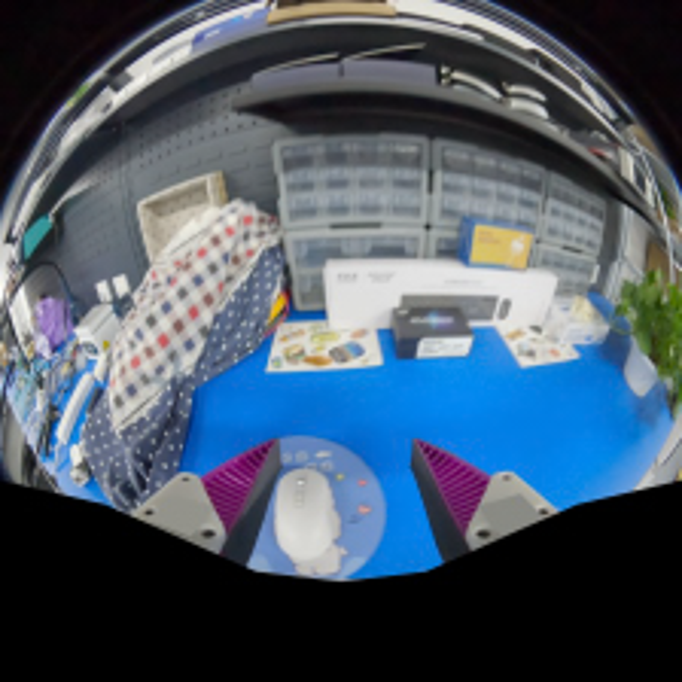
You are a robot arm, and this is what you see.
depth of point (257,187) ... 559 mm
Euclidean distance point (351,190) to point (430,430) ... 431 mm
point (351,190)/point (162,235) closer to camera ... Point (351,190)
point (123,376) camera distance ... 332 mm
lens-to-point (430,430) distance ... 355 mm
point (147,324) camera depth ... 351 mm
